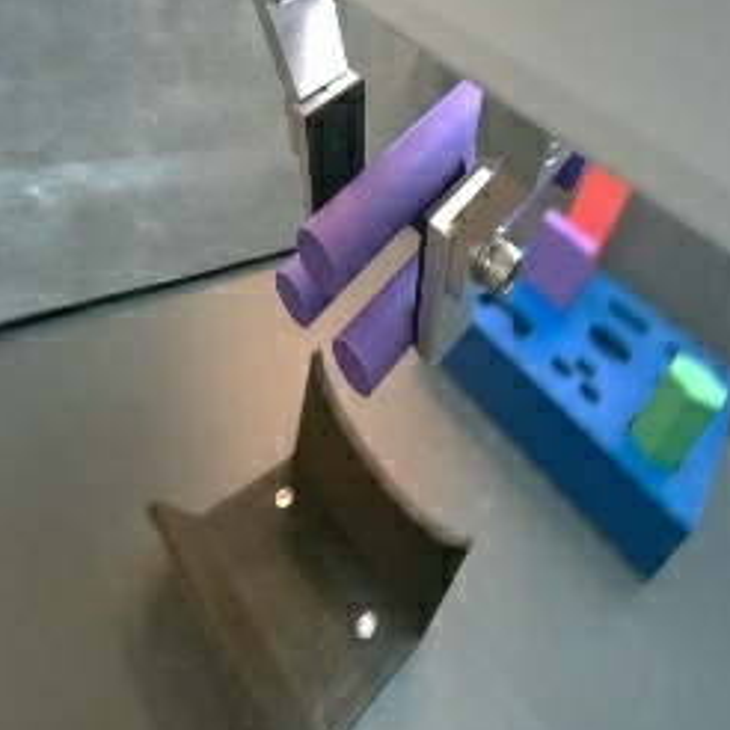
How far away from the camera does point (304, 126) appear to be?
0.434 ft

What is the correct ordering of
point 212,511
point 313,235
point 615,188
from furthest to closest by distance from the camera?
point 615,188
point 212,511
point 313,235

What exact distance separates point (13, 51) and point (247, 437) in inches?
10.55

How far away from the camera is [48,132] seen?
33.7 centimetres

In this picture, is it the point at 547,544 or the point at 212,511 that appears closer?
the point at 212,511

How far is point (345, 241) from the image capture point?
12.2 centimetres

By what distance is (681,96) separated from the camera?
58 mm

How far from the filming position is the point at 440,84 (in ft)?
2.120

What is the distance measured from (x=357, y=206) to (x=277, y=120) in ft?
1.266

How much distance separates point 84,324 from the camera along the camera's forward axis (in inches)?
13.35

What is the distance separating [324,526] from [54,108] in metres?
0.306

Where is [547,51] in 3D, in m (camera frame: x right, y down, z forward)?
(0.027, -0.034, 0.067)

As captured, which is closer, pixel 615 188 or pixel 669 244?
pixel 615 188

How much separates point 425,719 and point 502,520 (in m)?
0.130

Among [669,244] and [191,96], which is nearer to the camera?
[191,96]

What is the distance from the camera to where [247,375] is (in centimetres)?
35.5

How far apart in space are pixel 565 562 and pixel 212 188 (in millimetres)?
370

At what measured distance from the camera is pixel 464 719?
0.249m

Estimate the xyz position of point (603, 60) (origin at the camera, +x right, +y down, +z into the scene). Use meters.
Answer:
(0.032, -0.031, 0.062)

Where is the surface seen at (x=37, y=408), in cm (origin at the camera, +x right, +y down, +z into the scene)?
(-20.7, 2.0, 28.8)

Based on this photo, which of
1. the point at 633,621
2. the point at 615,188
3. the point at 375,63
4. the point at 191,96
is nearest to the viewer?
the point at 633,621

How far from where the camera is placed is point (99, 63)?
363 mm

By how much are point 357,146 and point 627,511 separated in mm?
305
